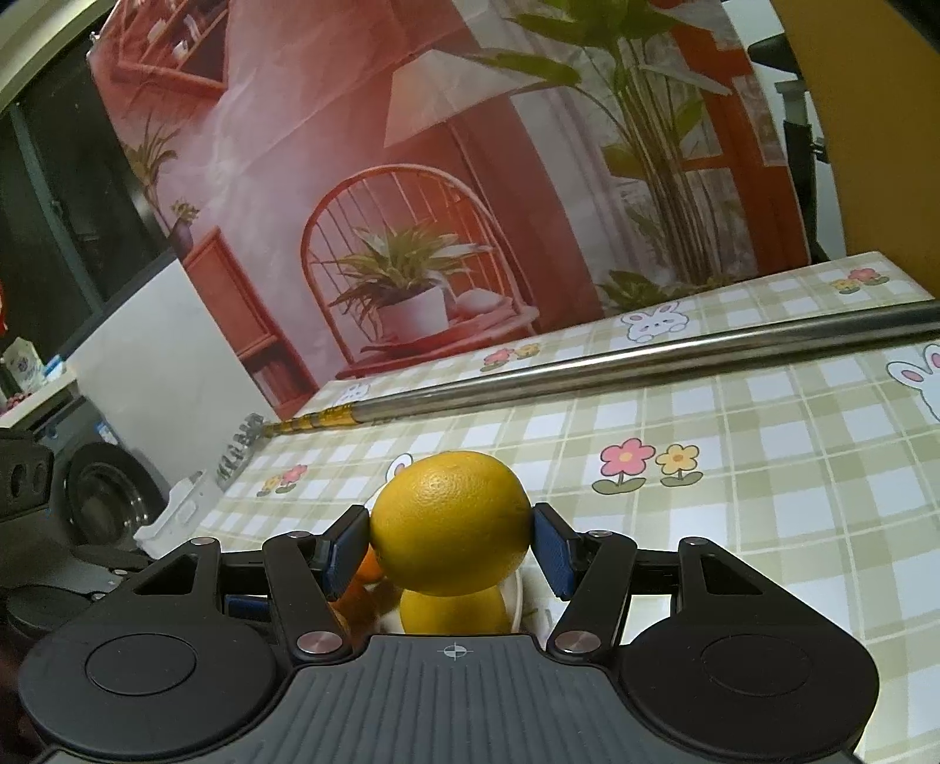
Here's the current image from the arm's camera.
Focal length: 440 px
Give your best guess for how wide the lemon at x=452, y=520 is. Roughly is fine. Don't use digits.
Four centimetres

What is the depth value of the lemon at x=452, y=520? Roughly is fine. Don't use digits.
Eleven centimetres

